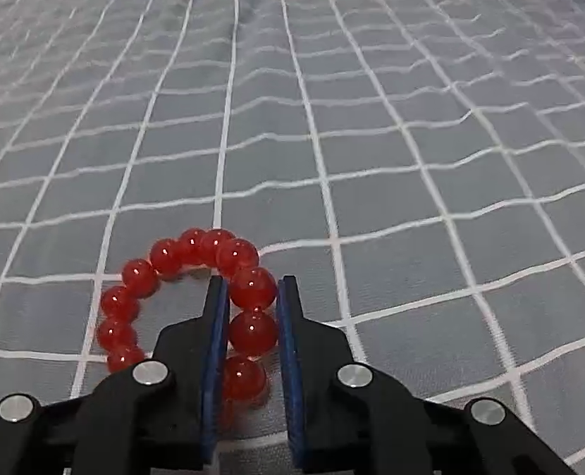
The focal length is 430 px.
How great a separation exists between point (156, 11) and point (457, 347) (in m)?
0.409

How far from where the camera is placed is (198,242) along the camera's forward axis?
158 millimetres

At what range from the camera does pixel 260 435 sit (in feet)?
0.399

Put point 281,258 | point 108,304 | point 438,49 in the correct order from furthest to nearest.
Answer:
1. point 438,49
2. point 281,258
3. point 108,304

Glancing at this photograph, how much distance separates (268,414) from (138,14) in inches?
16.03

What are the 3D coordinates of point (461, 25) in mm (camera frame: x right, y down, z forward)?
(151, -178, 324)

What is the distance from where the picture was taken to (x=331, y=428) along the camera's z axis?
0.231ft

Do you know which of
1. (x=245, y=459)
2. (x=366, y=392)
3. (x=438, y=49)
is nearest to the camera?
(x=366, y=392)

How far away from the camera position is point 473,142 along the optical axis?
213mm

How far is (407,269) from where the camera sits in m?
0.161

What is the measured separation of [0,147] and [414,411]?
0.286 metres

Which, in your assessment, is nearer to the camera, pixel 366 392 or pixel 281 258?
pixel 366 392

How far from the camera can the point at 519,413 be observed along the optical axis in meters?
0.119

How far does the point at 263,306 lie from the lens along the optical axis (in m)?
0.129

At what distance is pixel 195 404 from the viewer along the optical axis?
0.238ft

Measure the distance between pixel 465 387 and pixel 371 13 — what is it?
33.5 cm

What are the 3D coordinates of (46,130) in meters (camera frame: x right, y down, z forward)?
(-0.163, -0.068, 0.247)

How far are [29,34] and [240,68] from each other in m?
0.302

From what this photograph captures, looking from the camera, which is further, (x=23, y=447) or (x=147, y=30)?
(x=147, y=30)

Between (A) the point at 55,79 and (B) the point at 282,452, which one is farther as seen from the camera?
(A) the point at 55,79

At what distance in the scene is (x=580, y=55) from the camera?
29.1 centimetres

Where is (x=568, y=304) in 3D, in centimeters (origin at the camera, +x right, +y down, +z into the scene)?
(10.6, 2.9, 14.2)

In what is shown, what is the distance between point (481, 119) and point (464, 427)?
204 mm
